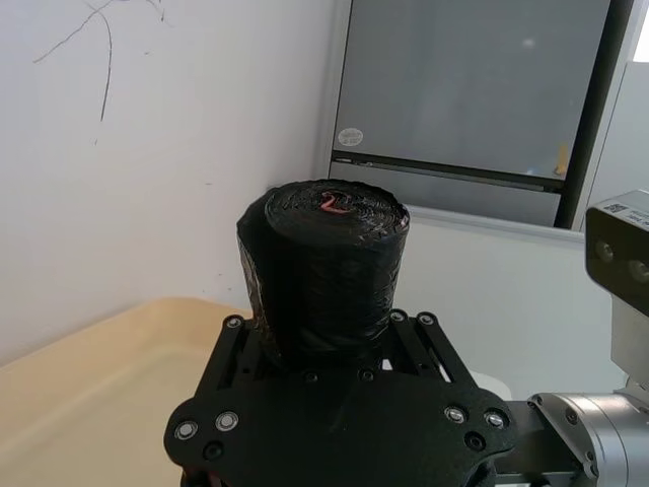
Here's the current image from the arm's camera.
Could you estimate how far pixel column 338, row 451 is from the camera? Relative to the camera, pixel column 338, row 451 sits at a depth of 9.2 centimetres.
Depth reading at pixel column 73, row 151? Along the camera's viewing axis, pixel column 73, row 151 is 40.7 centimetres out.
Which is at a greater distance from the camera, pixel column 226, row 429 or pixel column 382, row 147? From the camera's viewpoint, the farther of pixel column 226, row 429 and pixel column 382, row 147 is pixel column 382, row 147.
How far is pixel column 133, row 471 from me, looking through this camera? The distance from the camera to pixel column 133, row 471 is 35.7 centimetres.
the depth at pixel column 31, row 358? Along the camera's viewing axis, pixel column 31, row 358 is 37.2 centimetres out.
